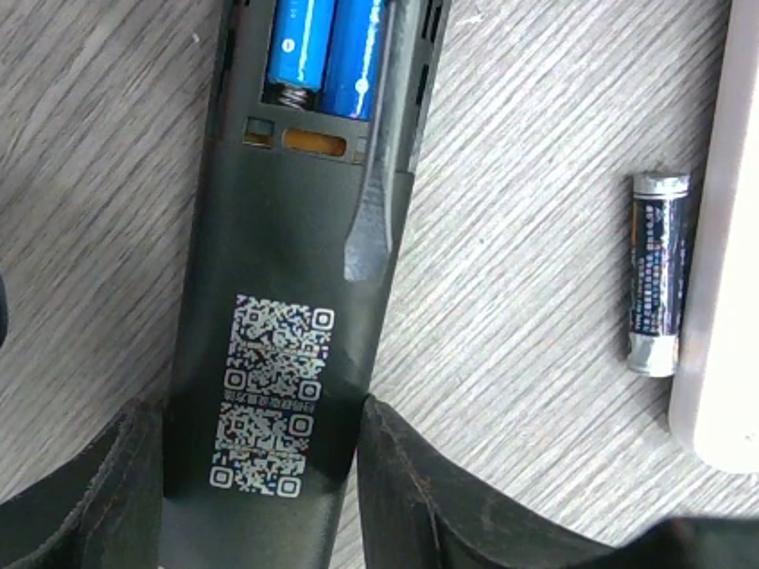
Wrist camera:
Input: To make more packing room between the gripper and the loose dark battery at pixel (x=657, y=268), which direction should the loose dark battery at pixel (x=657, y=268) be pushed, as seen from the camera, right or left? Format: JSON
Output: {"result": "right"}
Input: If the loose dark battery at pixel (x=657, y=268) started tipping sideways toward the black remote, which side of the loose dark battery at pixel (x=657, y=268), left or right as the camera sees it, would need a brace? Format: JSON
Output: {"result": "left"}
